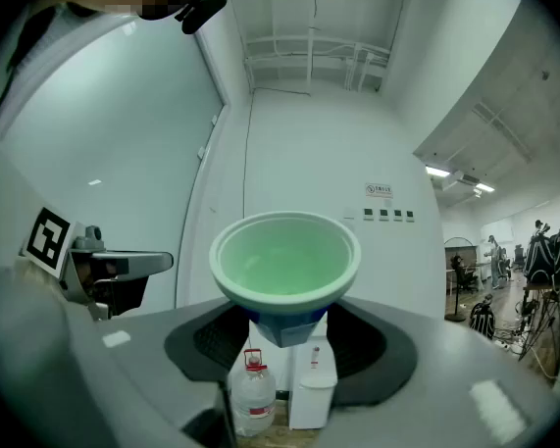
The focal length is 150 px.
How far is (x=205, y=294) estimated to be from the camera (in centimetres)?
95.7

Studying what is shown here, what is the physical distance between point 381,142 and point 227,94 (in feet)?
5.126

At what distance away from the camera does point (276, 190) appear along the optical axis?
113.6cm

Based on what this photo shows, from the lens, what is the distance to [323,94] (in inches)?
56.30

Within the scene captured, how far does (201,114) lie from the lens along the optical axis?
0.852m

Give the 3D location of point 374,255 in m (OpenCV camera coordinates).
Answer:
(0.690, 0.235, 0.961)

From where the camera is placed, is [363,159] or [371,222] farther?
[363,159]

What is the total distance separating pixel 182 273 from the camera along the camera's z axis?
0.768 metres

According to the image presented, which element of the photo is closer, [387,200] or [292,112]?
[387,200]

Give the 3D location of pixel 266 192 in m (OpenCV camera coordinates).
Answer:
(-0.108, -0.245, 1.138)

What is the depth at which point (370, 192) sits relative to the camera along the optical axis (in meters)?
1.077

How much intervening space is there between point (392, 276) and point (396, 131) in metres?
1.560

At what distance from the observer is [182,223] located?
2.709 ft

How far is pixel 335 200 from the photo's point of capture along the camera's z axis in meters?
1.081

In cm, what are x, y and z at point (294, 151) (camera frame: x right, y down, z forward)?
(12.6, -64.1, 121.9)

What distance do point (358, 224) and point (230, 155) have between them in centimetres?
124.3

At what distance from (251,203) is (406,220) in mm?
1284

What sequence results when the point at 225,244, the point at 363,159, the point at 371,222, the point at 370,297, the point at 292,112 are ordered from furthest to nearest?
1. the point at 292,112
2. the point at 363,159
3. the point at 371,222
4. the point at 370,297
5. the point at 225,244

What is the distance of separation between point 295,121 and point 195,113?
0.951 meters

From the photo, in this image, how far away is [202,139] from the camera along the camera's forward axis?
0.922 metres

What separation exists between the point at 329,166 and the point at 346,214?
17.35 inches

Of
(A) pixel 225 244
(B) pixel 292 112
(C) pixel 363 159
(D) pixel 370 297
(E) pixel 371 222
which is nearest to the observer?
(A) pixel 225 244

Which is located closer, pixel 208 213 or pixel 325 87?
pixel 208 213
